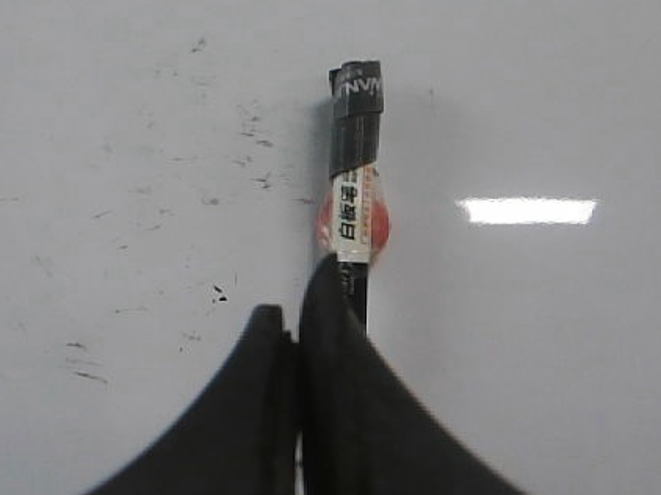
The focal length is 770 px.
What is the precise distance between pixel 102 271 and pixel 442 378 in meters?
0.15

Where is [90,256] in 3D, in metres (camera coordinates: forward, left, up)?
(0.320, 0.101, -0.004)

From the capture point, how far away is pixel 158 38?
32.1cm

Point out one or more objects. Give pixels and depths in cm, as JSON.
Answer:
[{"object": "whiteboard", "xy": [616, 30], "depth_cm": 33.3}, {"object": "black marker", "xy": [356, 155], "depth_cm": 27.9}]

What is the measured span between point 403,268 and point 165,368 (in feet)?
0.35

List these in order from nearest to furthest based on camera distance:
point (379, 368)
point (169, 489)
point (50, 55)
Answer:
point (169, 489) < point (379, 368) < point (50, 55)

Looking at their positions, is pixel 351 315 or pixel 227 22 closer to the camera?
pixel 351 315

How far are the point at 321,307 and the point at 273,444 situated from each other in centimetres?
3.4

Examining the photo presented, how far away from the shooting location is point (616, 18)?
33.3cm

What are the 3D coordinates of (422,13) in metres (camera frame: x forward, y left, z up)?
(0.327, -0.040, 0.101)

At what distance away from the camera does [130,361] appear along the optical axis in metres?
0.32

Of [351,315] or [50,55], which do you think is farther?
[50,55]

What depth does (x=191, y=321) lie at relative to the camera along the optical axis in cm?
32.2

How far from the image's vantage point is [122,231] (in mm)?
321

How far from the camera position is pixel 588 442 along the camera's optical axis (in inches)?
13.14

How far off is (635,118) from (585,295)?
0.08 meters

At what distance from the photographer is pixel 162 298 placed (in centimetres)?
32.2

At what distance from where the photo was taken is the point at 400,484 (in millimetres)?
74
